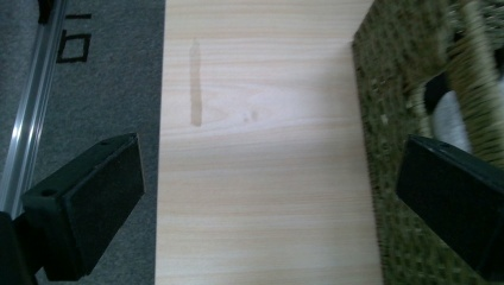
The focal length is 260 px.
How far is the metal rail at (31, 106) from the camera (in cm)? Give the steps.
Physical size ≈ 9.4 cm
Endpoints: (19, 104), (45, 110)
Apparent size = √((45 − 19)² + (110 − 104)²) = 27 px
Distance = focal length × physical size / apparent size = 260 × 9.4 / 27 = 90.5 cm
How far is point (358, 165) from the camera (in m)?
0.224
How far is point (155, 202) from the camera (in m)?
0.846
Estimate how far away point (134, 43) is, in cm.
98.5
